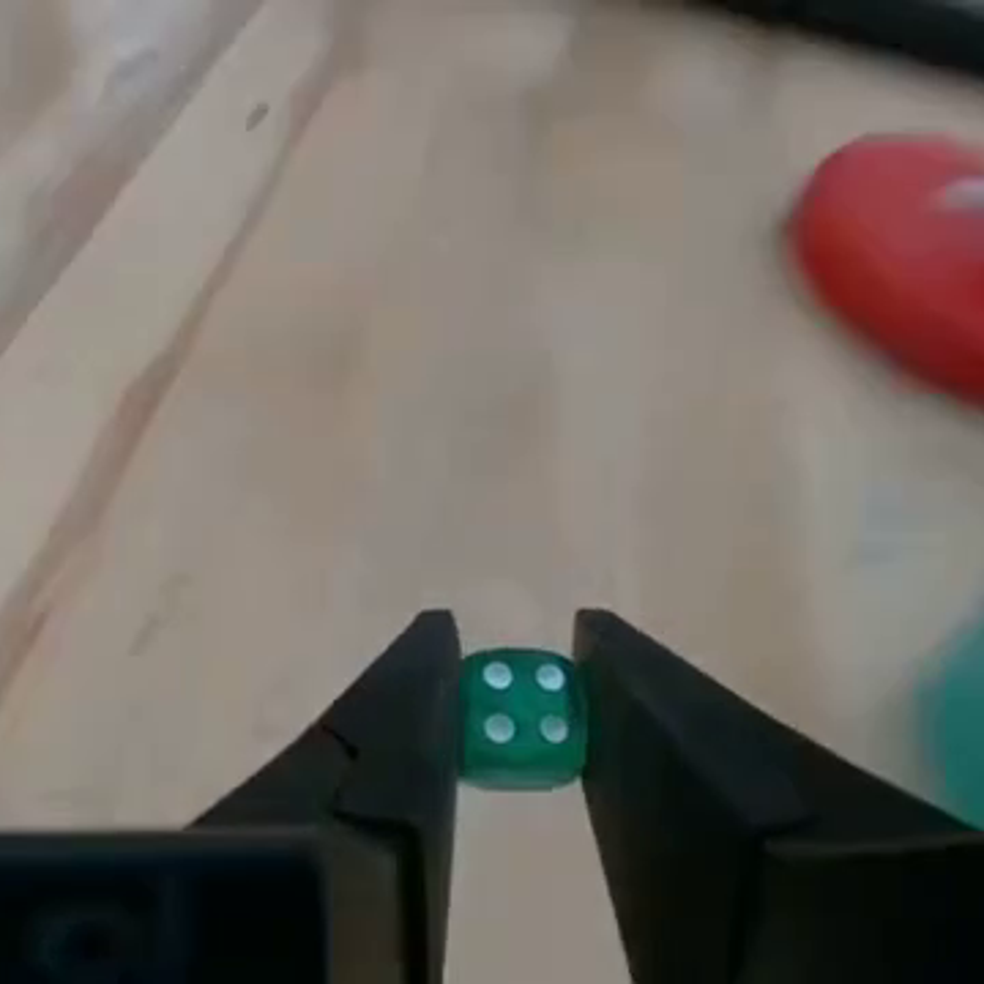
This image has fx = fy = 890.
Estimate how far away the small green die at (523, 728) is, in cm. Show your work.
Actual span ≈ 1.5 cm
Edges: (523, 649), (523, 788)
Apparent span = 788 - 649 = 139 px
Depth = focal length · actual span / apparent span = 890 · 1.5 / 139 = 9.6 cm
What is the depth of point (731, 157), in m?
0.371
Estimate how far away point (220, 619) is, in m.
0.203
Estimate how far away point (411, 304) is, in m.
0.281
